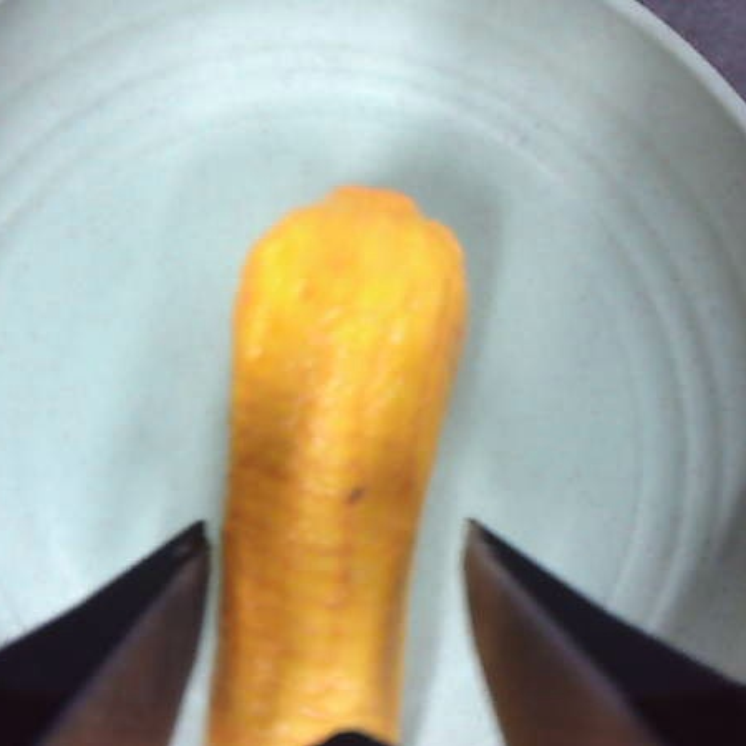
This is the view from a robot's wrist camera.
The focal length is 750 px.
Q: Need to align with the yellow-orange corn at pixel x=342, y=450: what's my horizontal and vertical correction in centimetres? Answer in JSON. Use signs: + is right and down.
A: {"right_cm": 0.1, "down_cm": -2.1}
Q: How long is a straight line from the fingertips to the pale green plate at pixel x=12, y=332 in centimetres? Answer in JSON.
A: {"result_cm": 8.0}
